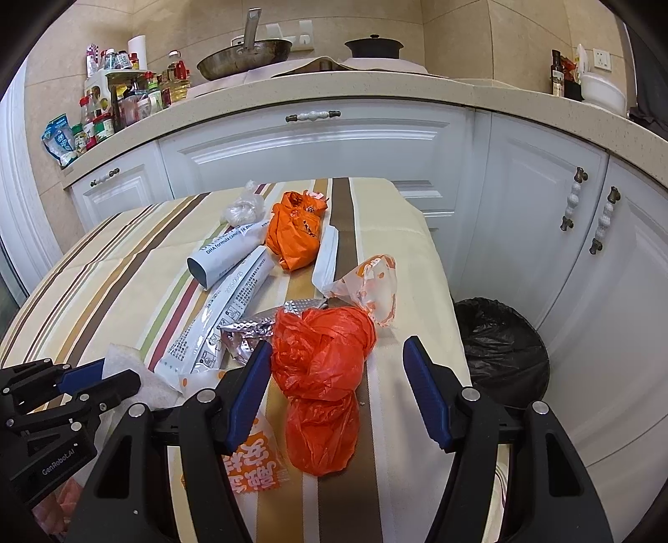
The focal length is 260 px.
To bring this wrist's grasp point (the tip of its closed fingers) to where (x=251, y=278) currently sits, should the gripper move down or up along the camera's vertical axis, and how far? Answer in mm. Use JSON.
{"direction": "up", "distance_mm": 38}

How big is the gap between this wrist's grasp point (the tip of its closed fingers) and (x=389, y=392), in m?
0.042

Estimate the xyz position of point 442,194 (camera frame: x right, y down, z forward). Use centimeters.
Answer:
(29.1, -24.0, 64.1)

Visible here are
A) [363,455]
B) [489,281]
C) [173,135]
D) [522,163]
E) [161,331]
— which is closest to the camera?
[363,455]

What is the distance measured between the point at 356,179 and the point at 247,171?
27.8 centimetres

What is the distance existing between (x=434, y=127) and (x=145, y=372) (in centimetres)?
69.0

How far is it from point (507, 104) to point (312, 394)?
1.978 feet

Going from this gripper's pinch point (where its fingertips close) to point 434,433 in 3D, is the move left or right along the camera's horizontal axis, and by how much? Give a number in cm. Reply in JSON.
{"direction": "right", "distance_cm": 3.1}

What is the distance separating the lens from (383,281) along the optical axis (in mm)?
153

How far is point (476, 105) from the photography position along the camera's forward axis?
0.452m

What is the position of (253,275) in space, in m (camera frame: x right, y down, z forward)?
(-0.065, -0.004, 0.192)

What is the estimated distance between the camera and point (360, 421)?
126 mm

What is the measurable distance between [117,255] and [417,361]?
17.85 inches

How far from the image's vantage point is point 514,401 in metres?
0.363

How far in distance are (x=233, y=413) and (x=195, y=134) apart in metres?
0.617

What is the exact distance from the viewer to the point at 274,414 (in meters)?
0.131

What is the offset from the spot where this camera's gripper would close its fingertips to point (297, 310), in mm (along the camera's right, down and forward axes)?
(-29, -16, 47)

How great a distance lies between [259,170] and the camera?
0.543 m

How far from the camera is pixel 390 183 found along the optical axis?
16.28 inches

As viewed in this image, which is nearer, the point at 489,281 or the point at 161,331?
the point at 161,331

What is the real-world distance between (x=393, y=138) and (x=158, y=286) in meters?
0.563

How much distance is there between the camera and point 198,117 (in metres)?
0.419

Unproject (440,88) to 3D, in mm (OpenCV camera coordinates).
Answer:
(237, -441, 432)

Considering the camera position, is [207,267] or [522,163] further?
[522,163]

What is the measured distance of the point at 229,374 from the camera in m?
0.089

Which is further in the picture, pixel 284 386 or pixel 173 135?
pixel 173 135

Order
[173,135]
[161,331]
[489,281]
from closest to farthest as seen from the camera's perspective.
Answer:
[161,331]
[173,135]
[489,281]
